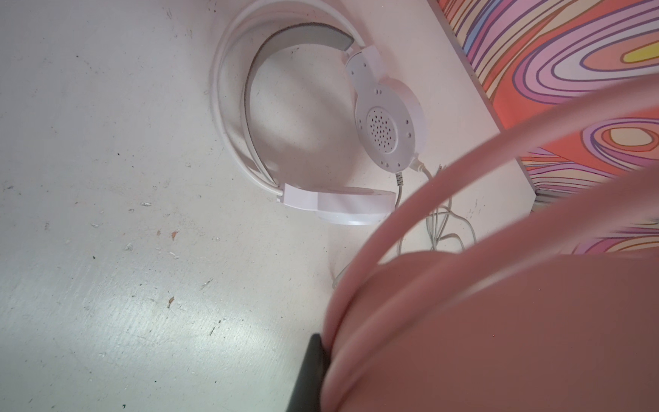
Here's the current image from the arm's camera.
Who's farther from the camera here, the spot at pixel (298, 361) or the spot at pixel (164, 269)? The spot at pixel (298, 361)
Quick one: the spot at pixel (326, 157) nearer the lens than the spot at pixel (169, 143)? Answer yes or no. No
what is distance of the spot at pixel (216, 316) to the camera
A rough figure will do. 0.28 meters
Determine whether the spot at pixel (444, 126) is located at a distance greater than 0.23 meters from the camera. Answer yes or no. Yes
